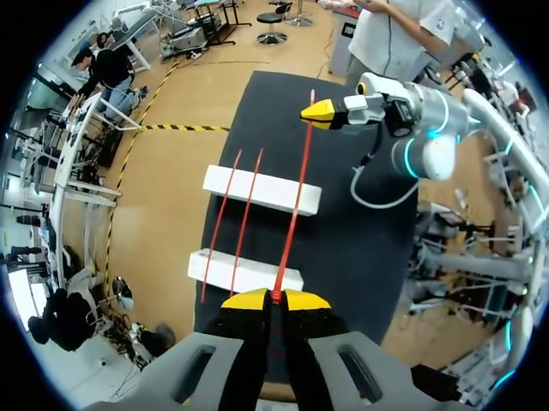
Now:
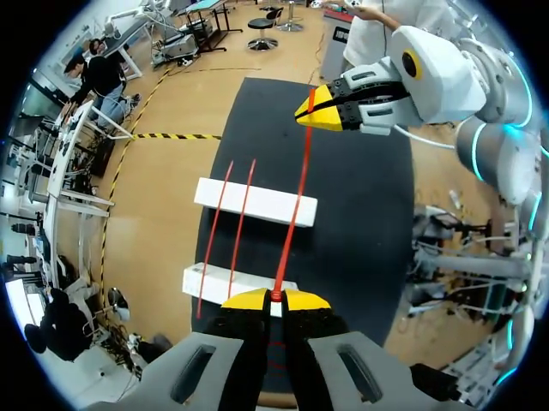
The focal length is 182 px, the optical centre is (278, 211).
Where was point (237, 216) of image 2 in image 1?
[243, 203]
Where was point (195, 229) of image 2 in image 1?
[201, 218]
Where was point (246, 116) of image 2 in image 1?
[255, 108]
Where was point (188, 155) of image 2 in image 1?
[196, 146]
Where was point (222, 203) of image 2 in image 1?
[230, 190]
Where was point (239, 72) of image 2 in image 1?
[248, 65]
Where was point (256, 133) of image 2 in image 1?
[264, 124]
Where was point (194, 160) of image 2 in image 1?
[202, 151]
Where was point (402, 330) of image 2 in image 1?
[403, 327]
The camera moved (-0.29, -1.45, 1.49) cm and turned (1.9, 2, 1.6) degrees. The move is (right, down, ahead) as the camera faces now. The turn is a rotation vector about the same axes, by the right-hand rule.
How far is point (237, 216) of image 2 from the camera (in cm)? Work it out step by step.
In image 1: (243, 203)
Lens distortion: small
Corrected for the turn = (243, 203) rotated by (-1.9, -2, -1.6) degrees = (236, 210)
Disparity in y = 210 - 216 = -6 px, too small to triangulate
Estimated depth ~ 50.2 cm
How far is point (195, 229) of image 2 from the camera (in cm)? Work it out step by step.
In image 1: (201, 218)
Lens distortion: too large to triangulate
Estimated depth ~ 125.1 cm
